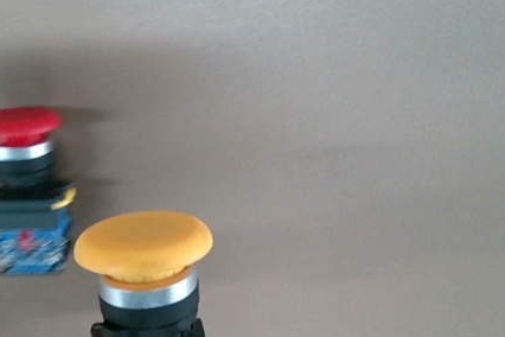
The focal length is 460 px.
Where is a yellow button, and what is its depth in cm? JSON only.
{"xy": [140, 246], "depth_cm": 13.0}
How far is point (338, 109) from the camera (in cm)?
23.4
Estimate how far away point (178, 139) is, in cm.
23.5
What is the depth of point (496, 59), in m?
0.229
